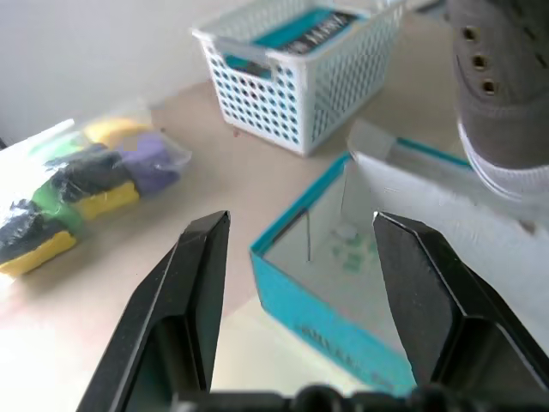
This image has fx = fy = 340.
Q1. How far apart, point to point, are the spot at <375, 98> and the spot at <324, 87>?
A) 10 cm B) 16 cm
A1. B) 16 cm

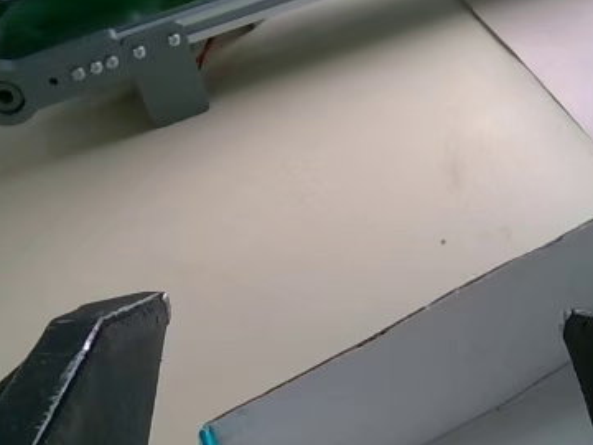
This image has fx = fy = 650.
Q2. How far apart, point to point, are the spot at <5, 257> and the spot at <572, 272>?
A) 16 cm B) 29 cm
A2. B) 29 cm

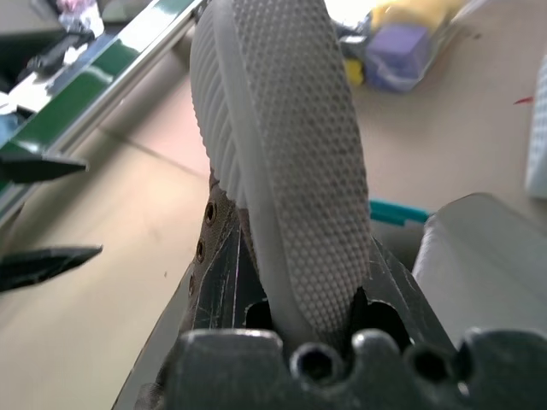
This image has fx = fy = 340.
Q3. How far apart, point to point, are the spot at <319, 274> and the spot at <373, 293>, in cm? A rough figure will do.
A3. 1 cm

